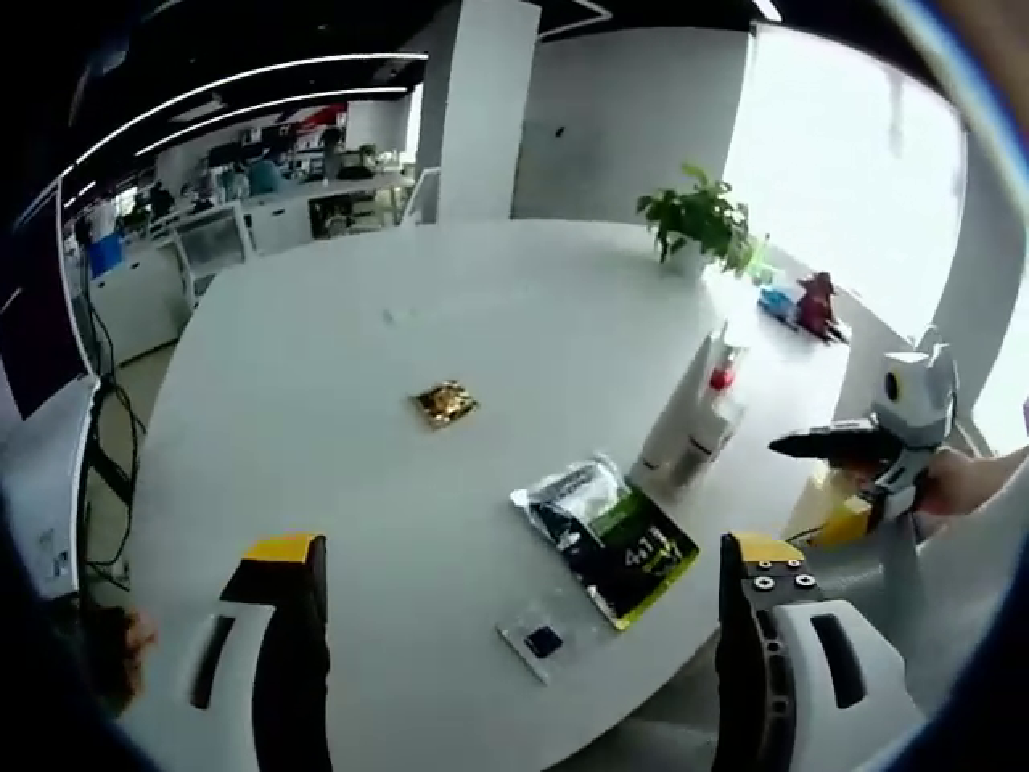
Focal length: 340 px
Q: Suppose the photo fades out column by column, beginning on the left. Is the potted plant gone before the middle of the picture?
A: No
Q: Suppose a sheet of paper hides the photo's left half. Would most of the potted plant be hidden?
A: No
